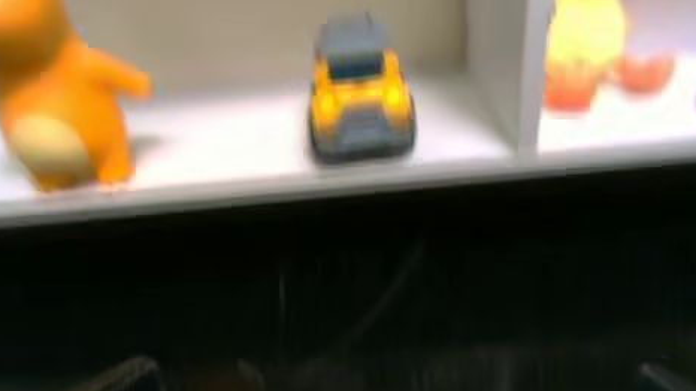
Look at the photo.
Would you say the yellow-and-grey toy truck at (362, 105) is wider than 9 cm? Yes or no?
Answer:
no
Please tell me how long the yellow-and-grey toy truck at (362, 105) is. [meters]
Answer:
0.088 m
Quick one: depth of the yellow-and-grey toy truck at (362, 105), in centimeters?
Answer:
27.1 cm
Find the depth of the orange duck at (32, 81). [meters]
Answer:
0.267 m
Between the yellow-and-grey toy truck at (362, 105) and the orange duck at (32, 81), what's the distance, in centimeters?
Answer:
18.4 cm
